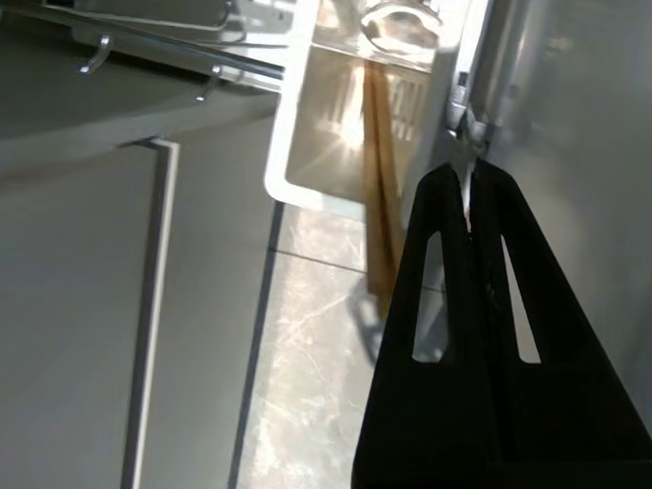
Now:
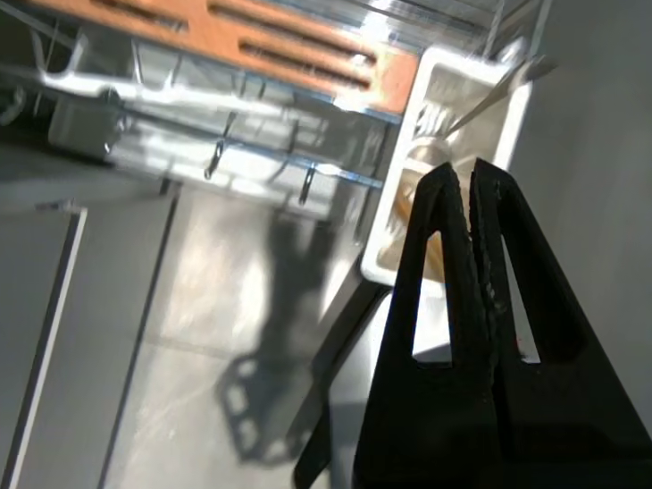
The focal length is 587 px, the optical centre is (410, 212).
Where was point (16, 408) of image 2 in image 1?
[130, 344]
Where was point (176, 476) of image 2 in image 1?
[316, 379]
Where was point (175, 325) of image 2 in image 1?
[306, 236]
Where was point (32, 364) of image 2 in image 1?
[141, 301]
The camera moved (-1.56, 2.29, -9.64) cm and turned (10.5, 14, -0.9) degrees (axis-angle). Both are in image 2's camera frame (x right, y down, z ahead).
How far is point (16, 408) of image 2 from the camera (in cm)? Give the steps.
Same point in image 1: (130, 344)
Lens distortion: small
Without the rotation = (130, 344) rotated by (-10.5, -14, 0.9) degrees = (-107, 492)
Shift in x = -107 - 16 = -123 px
Pixels from centre = -107 - 410 = -517 px
Depth = (focal length · move right - pixels from centre · move ahead) / shift = (587 · (-1.56) - (-517) · (-9.64)) / (-123) = (-915.72 - 4983.88) / (-123) = -5899.6 / (-123) = 48.0 cm
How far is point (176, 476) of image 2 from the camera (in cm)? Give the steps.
Same point in image 1: (316, 379)
Lens distortion: small
Without the rotation = (316, 379) rotated by (-10.5, -14, 0.9) degrees = (141, 519)
Shift in y = 519 - 476 = 43 px
Pixels from centre = 519 - 212 = 307 px
Depth = (focal length · move down - pixels from centre · move ahead) / shift = (587 · 2.29 - 307 · (-9.64)) / 43 = (1344.23 - (-2959.48)) / 43 = 4303.71 / 43 = 100.1 cm
